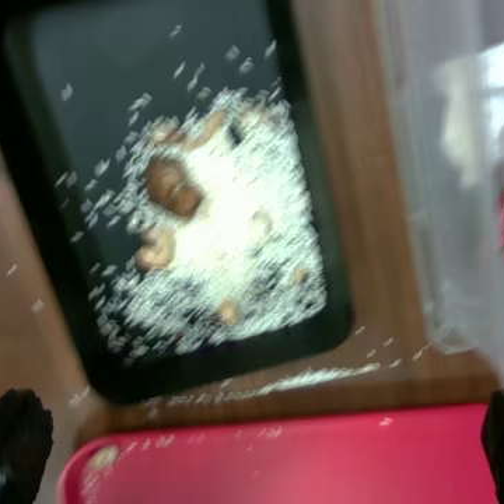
Find the left/right offset of the red tray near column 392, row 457 relative to the tips of the gripper.
(a) left 11.0 centimetres
(b) right 11.0 centimetres
Answer: b
In the approach direction, what's the distance between the fingertips and the red tray?
(a) 30.7 centimetres
(b) 20.6 centimetres
(c) 45.8 centimetres
(d) 68.3 centimetres
Answer: b
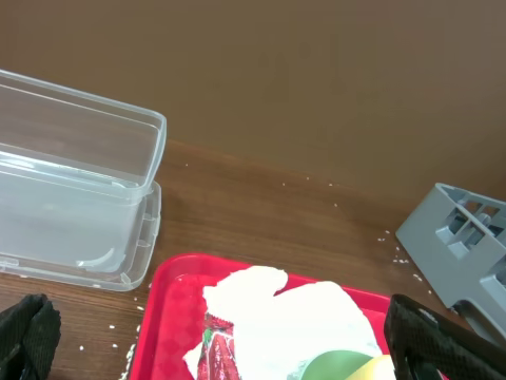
Find the left/right offset of the red tray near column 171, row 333 relative to the tips of the gripper.
(a) right 4.2 centimetres
(b) left 4.2 centimetres
Answer: b
In the approach direction, what's the distance between the fingertips and the red tray?
(a) 13.2 centimetres
(b) 6.2 centimetres
(c) 28.1 centimetres
Answer: a
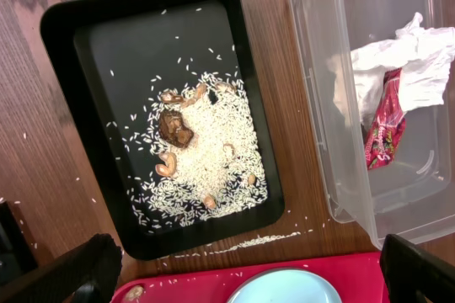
Find the left/right offset of the red tray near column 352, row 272 relative to the tips of the gripper.
(a) right 15.2 centimetres
(b) left 15.2 centimetres
Answer: a
In the approach direction, what's the distance between the fingertips and the red tray?
(a) 21.5 centimetres
(b) 32.3 centimetres
Answer: a
